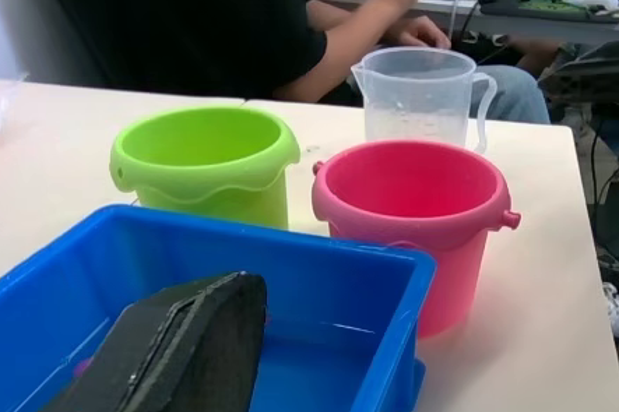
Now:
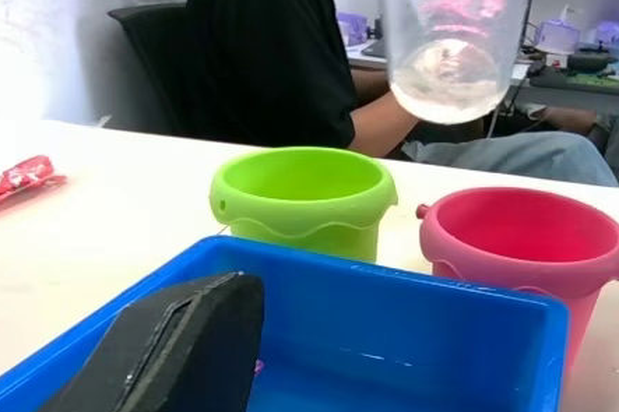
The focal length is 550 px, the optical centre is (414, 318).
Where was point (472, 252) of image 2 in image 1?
[352, 210]
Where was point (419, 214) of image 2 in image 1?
[315, 171]
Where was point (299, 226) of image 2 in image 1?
[194, 191]
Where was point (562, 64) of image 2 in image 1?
out of view
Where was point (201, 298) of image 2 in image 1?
on the gripper
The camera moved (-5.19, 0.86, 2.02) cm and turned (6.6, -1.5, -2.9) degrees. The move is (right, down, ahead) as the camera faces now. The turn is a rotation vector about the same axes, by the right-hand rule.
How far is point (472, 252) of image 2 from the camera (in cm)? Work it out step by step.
Match in image 1: (352, 210)
Lens distortion: small
Corrected for the turn = (352, 210) rotated by (-6.6, 1.5, 2.9) degrees = (371, 272)
Parallax in x = 371 - 472 = -101 px
Pixels from centre = 371 - 414 = -43 px
Depth = (focal length * move right - pixels from centre * move ahead) / parallax = (550 * (-5.19) - (-43) * 2.02) / (-101) = (-2854.5 - (-86.86)) / (-101) = -2767.64 / (-101) = 27.4 cm
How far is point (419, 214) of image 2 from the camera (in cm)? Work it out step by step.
Match in image 1: (315, 171)
Lens distortion: small
Corrected for the turn = (315, 171) rotated by (-6.6, 1.5, 2.9) degrees = (338, 233)
Parallax in x = 338 - 419 = -81 px
Pixels from centre = 338 - 414 = -76 px
Depth = (focal length * move right - pixels from centre * move ahead) / parallax = (550 * (-5.19) - (-76) * 2.02) / (-81) = (-2854.5 - (-153.52)) / (-81) = -2700.98 / (-81) = 33.3 cm
